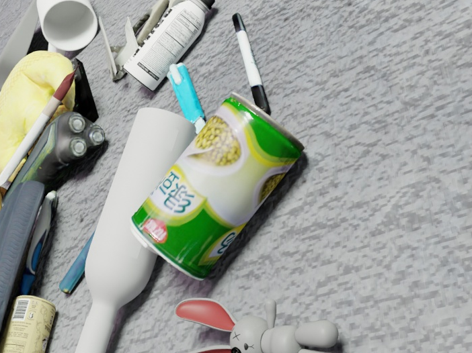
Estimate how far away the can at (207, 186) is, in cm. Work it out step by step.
Edge pixels: (271, 117), (162, 258)
Physical span ≈ 12.6 cm
Apparent span = √((271 - 162)² + (258 - 117)²) = 178 px
Focal length ≈ 620 px
Distance = focal length · physical span / apparent span = 620 · 12.6 / 178 = 43.9 cm
